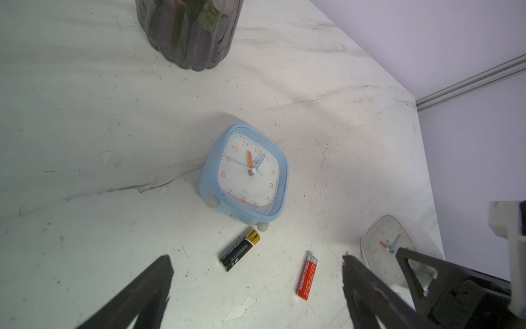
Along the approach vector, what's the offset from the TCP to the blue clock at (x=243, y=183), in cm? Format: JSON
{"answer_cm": 10.1}
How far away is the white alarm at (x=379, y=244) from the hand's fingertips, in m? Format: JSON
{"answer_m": 0.263}
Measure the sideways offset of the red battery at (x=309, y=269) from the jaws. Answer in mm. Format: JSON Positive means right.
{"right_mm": 67}
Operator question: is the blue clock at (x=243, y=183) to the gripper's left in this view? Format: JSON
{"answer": true}
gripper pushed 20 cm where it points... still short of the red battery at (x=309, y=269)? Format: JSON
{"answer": false}
